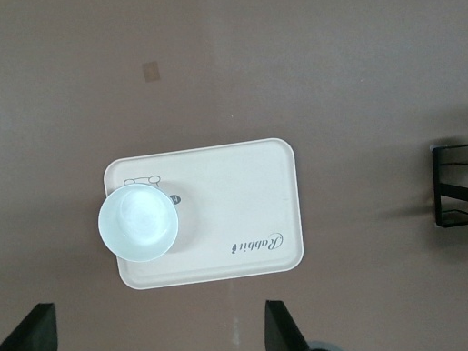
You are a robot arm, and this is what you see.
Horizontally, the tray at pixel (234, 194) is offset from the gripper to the right.
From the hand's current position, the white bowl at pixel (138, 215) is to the left.
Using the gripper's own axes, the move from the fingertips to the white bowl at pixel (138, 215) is 64 mm to the left, 38 mm down and 396 mm forward.
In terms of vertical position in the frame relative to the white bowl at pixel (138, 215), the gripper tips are further down.
